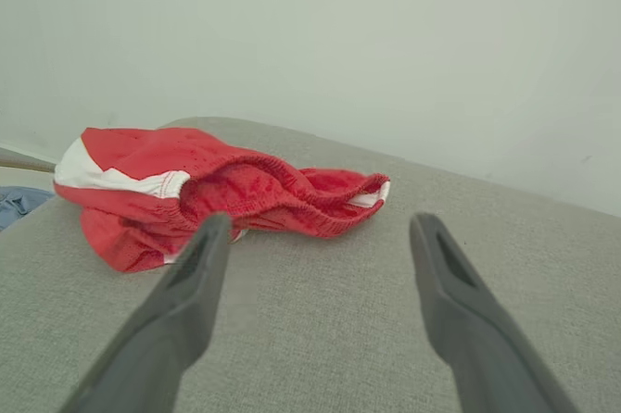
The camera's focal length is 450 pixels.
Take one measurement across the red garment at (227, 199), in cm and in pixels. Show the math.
True size ≈ 23.8 cm
Edge pixels: (68, 199), (384, 199)
Size in pixels = 384 - 68 = 316 px
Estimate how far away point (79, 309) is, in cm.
28.0
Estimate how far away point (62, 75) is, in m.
0.772
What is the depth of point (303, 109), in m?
0.685
